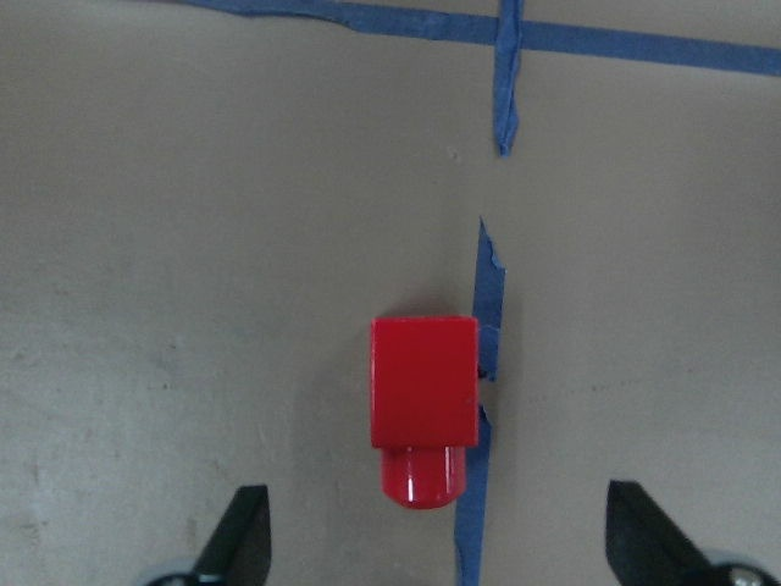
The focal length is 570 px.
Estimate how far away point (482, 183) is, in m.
0.20
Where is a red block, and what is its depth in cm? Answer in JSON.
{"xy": [424, 357], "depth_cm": 16.4}
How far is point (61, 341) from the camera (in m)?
0.19
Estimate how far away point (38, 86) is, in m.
0.19
